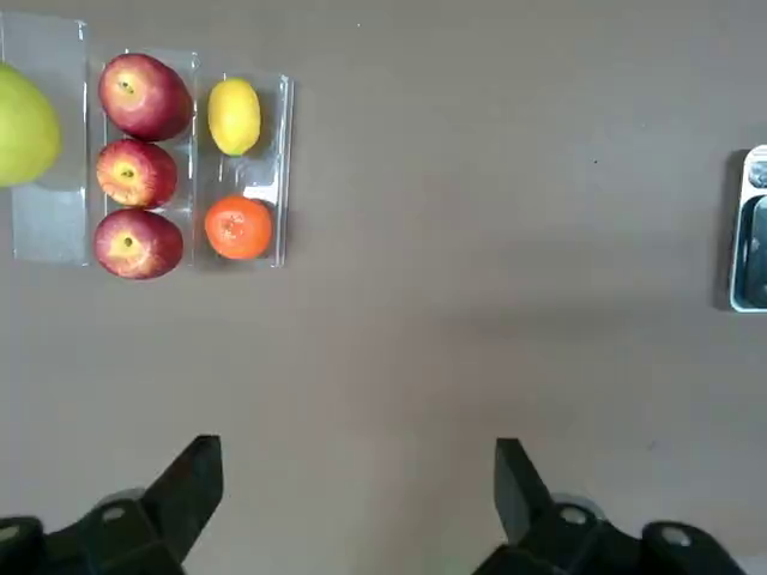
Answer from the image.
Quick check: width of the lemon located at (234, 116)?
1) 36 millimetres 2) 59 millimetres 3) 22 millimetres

2

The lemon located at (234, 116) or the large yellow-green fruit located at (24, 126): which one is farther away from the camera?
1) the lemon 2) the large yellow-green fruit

1

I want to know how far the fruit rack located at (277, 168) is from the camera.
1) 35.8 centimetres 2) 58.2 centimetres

2

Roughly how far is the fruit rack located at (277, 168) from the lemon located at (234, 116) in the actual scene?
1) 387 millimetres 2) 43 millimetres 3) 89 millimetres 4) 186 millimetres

3

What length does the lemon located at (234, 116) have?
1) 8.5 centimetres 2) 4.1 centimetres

1

